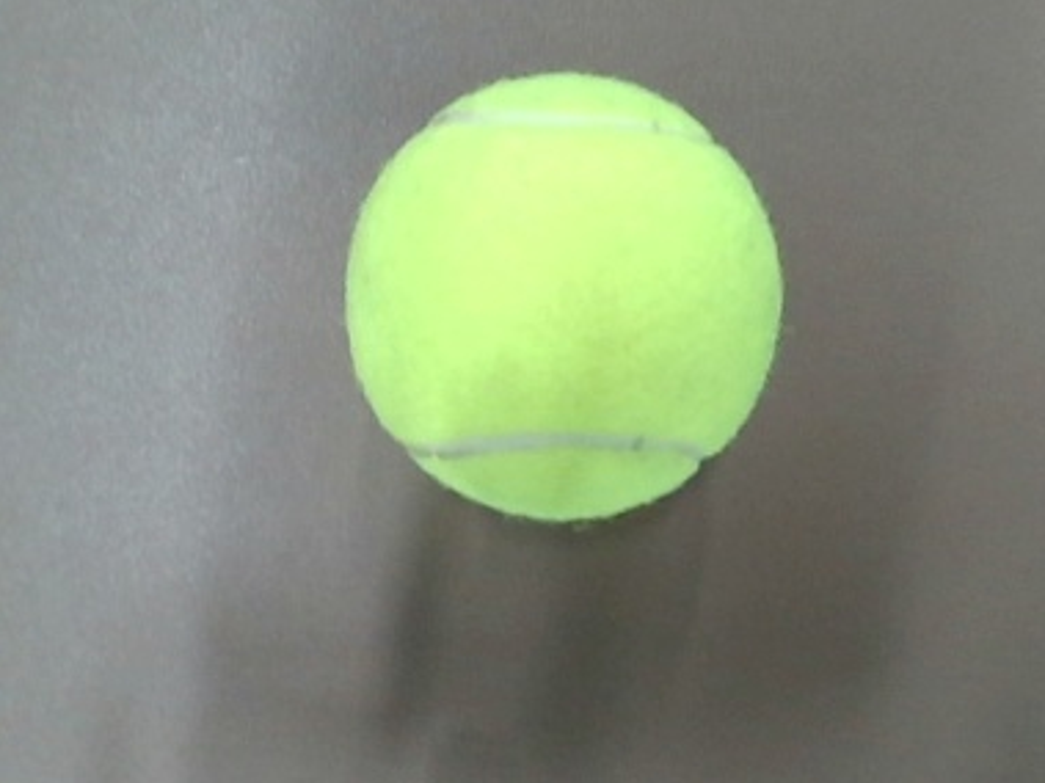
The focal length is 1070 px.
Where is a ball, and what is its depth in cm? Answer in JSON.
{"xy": [569, 293], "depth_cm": 13.6}
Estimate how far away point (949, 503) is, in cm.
19.3
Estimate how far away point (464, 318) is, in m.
0.137
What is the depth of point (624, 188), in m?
0.138
